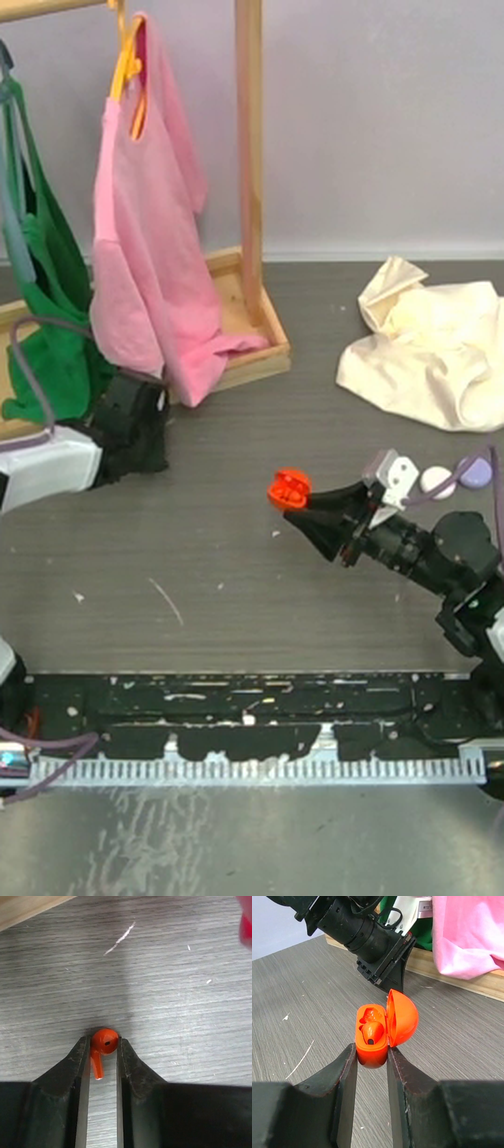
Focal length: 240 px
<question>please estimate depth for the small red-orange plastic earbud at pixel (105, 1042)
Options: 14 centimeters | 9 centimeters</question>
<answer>14 centimeters</answer>
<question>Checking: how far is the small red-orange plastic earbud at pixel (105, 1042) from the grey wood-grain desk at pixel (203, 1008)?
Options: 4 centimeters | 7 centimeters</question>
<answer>7 centimeters</answer>
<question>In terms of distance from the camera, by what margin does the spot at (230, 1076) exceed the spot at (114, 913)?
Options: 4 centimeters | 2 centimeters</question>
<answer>4 centimeters</answer>
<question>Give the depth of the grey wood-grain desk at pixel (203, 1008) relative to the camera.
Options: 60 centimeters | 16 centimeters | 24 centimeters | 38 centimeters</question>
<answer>16 centimeters</answer>
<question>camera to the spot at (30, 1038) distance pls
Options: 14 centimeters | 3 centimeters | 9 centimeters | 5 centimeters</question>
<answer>14 centimeters</answer>
